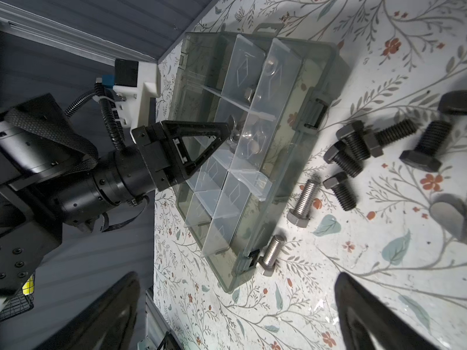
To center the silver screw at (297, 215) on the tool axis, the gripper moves 6.9 cm right and 5.4 cm down.
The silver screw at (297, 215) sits 14.4 cm from the gripper's fingertips.
